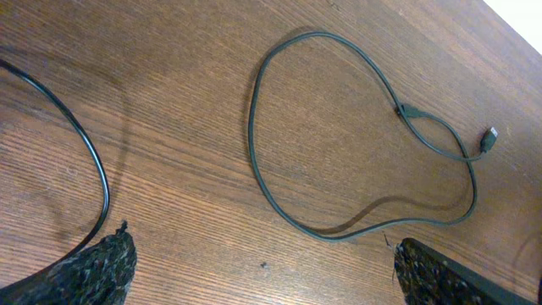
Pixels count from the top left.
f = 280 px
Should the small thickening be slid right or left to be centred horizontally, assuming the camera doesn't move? left
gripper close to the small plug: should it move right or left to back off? left
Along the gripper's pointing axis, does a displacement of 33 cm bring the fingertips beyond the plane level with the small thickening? yes
